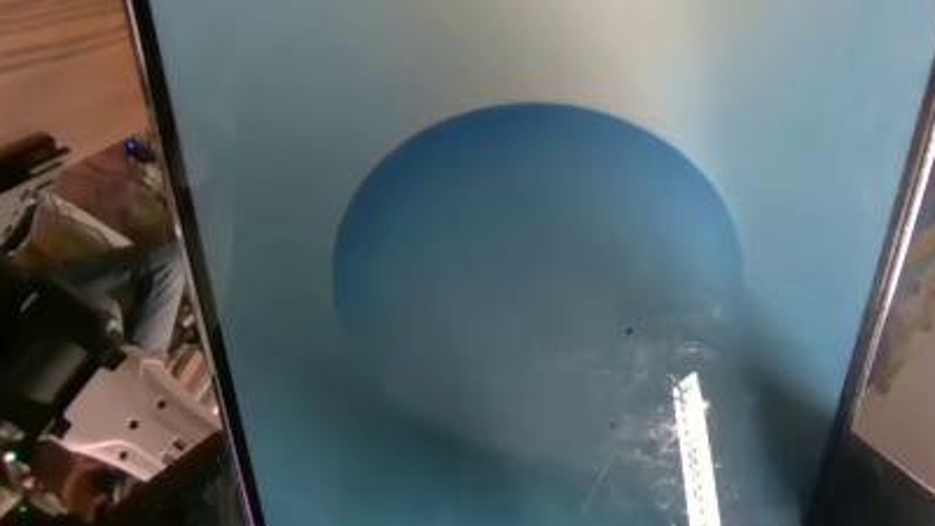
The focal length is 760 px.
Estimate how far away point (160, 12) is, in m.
0.067
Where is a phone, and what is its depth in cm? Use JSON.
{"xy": [552, 12], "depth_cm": 6.6}
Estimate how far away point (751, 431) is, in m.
0.083
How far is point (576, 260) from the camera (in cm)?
7.6
